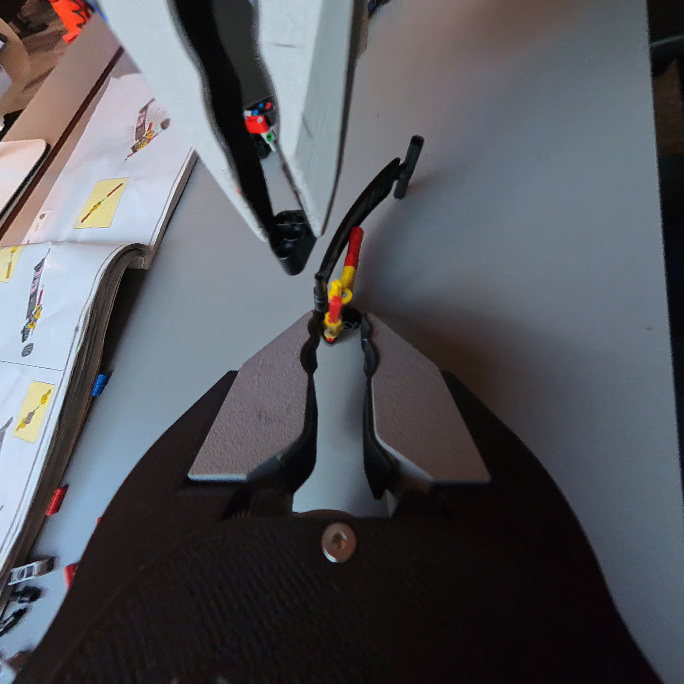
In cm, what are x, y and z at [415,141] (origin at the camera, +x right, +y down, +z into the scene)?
(4.0, -10.9, 15.6)

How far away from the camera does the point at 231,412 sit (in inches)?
3.13

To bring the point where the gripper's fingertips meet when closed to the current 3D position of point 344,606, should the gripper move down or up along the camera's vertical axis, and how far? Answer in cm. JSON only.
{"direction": "down", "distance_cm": 5.4}

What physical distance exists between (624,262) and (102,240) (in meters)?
0.382

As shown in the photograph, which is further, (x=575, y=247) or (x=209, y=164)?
(x=575, y=247)

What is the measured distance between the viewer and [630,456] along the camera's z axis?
0.116 m

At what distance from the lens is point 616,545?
0.109 m

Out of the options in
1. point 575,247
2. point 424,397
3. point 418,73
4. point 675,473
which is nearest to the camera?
point 424,397

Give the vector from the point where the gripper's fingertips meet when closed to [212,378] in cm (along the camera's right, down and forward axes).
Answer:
(-8.3, 3.9, 3.3)

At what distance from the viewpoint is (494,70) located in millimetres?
204

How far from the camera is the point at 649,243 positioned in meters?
0.140

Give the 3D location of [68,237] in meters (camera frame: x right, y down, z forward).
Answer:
(-0.267, -0.101, 0.280)

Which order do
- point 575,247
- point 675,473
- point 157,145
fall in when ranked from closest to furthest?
point 675,473 → point 575,247 → point 157,145

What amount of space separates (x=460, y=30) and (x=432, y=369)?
0.965 ft

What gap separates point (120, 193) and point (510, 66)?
345 millimetres

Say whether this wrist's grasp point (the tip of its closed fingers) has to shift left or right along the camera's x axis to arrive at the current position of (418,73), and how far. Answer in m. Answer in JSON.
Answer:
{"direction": "right", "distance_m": 0.060}

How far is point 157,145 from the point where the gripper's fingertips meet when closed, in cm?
29.7

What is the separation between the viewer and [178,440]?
0.072 metres

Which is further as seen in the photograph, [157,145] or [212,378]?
[157,145]

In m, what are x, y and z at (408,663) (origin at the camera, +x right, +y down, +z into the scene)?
(0.009, 0.043, 0.038)

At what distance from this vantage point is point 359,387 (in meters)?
0.157

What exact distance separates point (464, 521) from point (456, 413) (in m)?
0.029

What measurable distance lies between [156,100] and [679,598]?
1.768ft

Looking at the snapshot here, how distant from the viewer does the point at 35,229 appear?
0.302 meters

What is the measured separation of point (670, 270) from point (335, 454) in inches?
8.41

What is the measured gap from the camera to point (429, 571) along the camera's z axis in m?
0.047

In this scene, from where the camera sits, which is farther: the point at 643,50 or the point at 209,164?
the point at 643,50
